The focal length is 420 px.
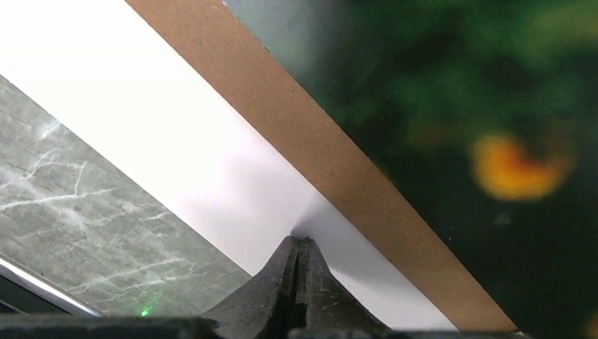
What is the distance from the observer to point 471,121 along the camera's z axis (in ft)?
0.357

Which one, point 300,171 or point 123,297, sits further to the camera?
point 123,297

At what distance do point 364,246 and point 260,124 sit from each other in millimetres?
55

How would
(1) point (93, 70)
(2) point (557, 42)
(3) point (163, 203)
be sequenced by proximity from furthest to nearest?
(3) point (163, 203) > (1) point (93, 70) > (2) point (557, 42)

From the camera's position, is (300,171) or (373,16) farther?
(300,171)

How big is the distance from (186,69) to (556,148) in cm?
10.2

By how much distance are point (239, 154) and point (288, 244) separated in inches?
1.25

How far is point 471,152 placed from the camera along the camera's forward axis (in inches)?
4.48

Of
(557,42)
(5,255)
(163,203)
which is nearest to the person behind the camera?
(557,42)

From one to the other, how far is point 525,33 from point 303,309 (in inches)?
3.10

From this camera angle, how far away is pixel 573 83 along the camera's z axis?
0.323ft

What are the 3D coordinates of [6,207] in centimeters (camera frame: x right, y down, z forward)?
(-11.4, 1.5, 16.9)

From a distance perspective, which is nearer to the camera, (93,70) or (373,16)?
(373,16)

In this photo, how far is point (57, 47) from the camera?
12.3 cm

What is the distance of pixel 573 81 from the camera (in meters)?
0.098

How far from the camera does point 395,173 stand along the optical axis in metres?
0.122

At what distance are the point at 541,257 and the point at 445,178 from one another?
4.4 cm

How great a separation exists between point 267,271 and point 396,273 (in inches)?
2.35

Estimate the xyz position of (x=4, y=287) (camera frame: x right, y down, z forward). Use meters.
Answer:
(-0.133, 0.054, 0.193)

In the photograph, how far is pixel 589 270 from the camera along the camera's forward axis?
12.8 cm

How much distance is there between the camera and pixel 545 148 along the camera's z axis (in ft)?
0.357

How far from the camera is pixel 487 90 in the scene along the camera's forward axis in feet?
0.339

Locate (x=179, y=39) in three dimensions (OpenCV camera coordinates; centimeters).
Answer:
(-3.1, -3.4, 11.3)
